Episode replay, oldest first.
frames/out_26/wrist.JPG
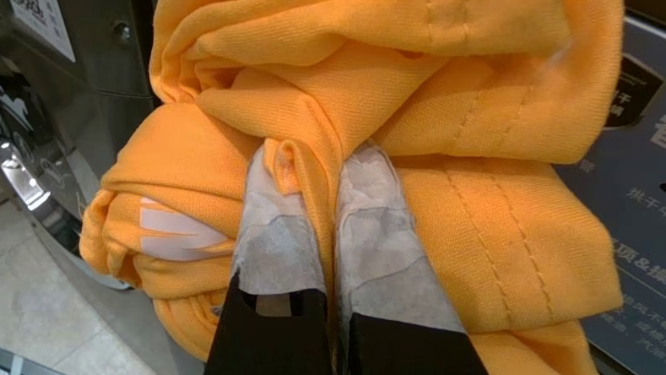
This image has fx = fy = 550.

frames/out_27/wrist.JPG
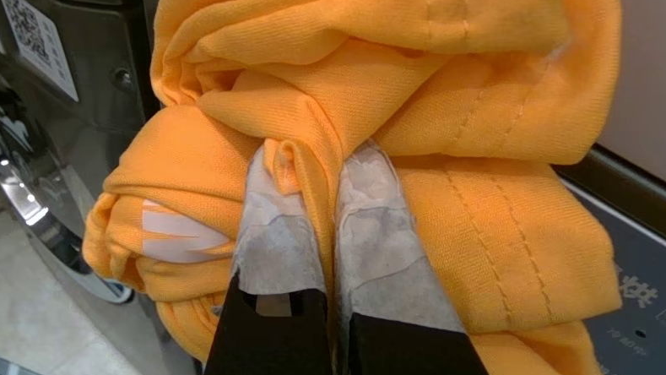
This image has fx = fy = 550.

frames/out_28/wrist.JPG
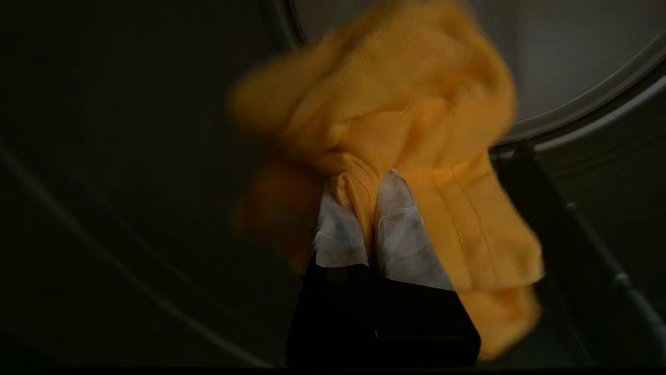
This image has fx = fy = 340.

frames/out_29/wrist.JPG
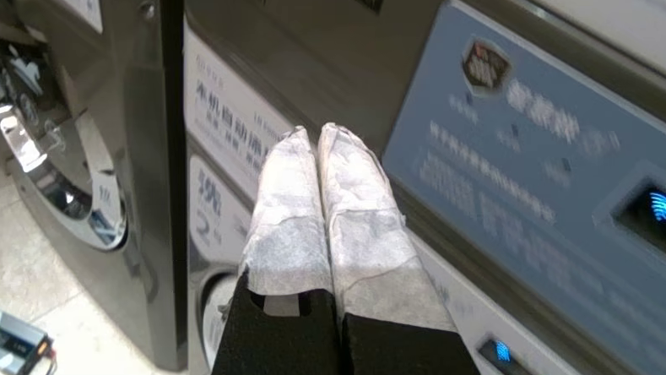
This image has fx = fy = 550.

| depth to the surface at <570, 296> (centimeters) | 26 |
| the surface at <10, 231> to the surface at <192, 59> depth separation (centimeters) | 89 |
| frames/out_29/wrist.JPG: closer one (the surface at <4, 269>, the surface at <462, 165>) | surface at <462, 165> |
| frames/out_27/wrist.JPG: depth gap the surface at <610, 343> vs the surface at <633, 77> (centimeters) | 5 |
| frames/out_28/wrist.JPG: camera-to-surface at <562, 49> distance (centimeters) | 54 |
